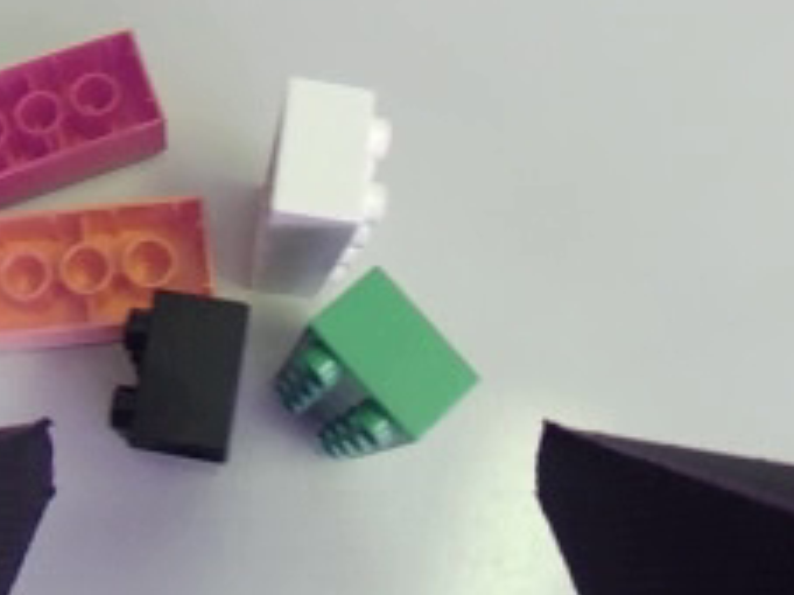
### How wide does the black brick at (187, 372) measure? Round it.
about 2 centimetres

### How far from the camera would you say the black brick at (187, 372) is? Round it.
about 15 centimetres

